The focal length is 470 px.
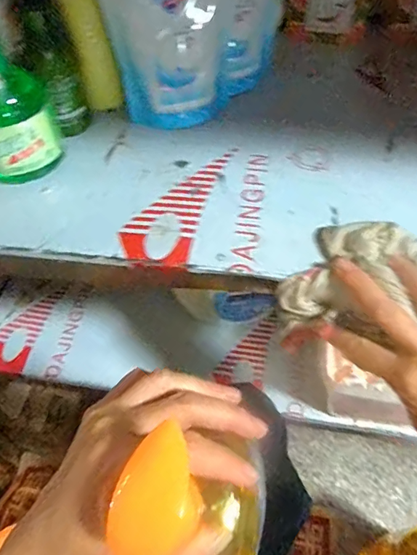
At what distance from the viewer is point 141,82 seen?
46.7 cm

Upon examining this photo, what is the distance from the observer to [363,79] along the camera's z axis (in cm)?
57.9

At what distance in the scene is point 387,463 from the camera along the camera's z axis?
0.863 meters

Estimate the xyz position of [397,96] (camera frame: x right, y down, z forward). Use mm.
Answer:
(247, -238, 589)

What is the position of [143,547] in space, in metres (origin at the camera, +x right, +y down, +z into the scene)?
(-0.028, 0.116, 0.218)

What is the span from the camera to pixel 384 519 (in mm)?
815

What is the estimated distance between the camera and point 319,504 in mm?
833

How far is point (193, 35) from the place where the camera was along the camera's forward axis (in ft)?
1.478

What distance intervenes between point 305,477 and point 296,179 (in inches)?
23.93

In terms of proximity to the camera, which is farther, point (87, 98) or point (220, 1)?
point (87, 98)

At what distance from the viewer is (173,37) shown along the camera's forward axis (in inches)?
17.43

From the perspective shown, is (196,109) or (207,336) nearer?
(196,109)

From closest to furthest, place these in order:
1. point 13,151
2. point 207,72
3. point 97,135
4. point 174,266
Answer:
point 174,266, point 13,151, point 207,72, point 97,135

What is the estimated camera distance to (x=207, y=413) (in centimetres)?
26.4

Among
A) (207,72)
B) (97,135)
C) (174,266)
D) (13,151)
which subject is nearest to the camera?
(174,266)

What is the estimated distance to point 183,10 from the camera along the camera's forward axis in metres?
0.431

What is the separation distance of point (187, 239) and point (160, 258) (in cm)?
3.0

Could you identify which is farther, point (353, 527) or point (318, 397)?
point (353, 527)

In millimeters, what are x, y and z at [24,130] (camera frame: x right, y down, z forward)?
(-172, -139, 421)

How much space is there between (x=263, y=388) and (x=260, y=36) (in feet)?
1.492

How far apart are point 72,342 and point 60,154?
33.7cm

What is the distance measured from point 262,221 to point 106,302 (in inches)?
15.84

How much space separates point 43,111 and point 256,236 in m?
0.236
